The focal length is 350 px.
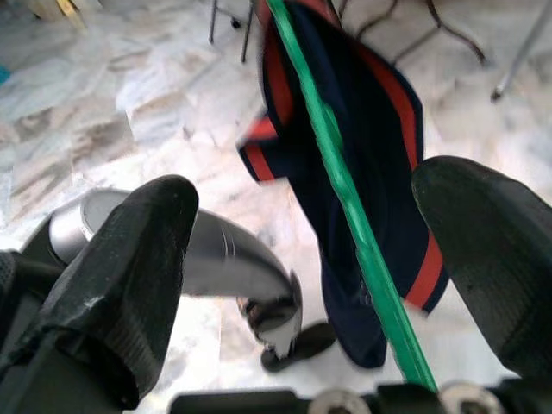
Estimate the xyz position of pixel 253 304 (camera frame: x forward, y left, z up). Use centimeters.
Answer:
(49.0, 3.5, -14.4)

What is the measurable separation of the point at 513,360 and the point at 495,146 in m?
1.173

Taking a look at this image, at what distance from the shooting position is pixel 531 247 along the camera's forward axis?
0.062 meters

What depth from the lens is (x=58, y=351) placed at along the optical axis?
2.49 inches

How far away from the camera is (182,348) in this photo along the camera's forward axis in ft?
2.814

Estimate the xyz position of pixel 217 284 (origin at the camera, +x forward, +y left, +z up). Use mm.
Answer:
(365, 64, -85)

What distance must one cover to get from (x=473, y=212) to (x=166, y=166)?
4.160 ft

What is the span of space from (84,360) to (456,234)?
8.5 cm

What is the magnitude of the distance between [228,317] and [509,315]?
869 millimetres

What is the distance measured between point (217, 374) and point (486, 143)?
1.009 m

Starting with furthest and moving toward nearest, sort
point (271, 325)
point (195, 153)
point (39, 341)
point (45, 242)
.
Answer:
point (195, 153), point (271, 325), point (45, 242), point (39, 341)

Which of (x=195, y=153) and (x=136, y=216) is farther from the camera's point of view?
(x=195, y=153)

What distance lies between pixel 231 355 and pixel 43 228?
25.69 inches

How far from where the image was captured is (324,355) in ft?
2.510

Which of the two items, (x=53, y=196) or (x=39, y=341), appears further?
(x=53, y=196)

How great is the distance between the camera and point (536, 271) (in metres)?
0.061

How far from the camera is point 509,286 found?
2.59 inches

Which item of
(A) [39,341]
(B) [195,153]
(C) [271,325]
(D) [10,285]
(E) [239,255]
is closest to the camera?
(A) [39,341]

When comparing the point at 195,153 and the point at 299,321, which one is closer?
the point at 299,321

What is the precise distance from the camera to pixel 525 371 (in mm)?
65

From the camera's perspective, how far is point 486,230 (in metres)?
0.072

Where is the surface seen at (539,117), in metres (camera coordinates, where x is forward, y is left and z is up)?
(1.072, -0.809, 0.265)

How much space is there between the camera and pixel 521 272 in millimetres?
63
